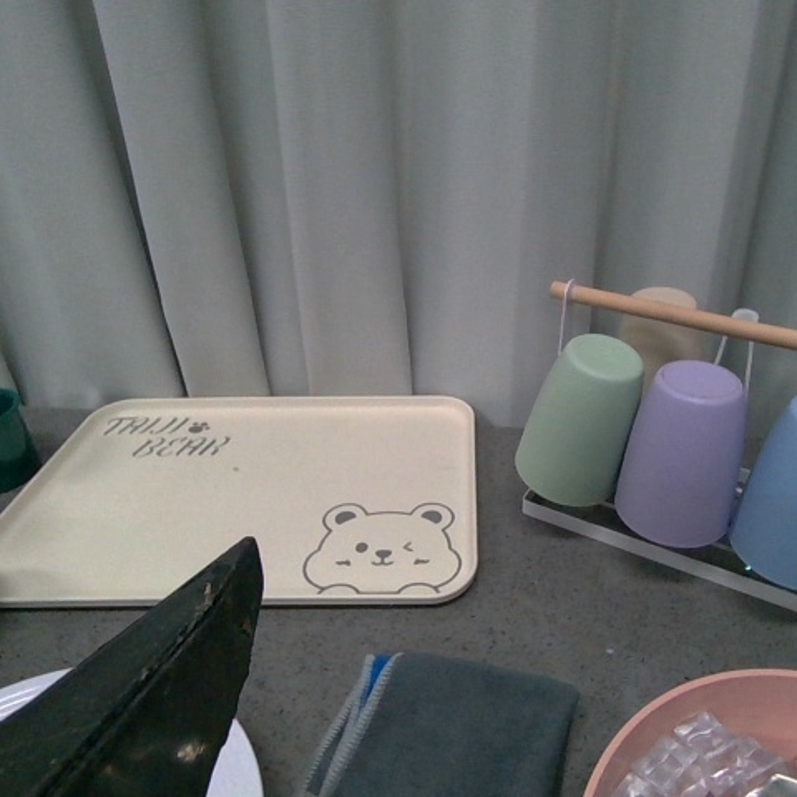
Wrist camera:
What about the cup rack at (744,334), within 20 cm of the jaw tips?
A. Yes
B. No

B.

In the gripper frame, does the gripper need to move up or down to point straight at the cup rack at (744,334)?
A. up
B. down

B.

